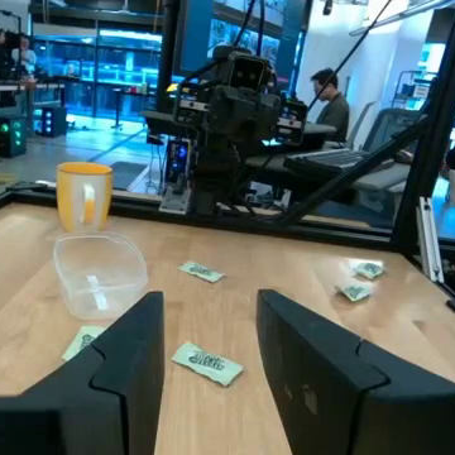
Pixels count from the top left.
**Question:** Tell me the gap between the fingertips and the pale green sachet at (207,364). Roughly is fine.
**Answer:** 28cm

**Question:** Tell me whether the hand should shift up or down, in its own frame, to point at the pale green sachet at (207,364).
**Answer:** down

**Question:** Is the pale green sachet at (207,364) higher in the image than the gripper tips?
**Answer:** no

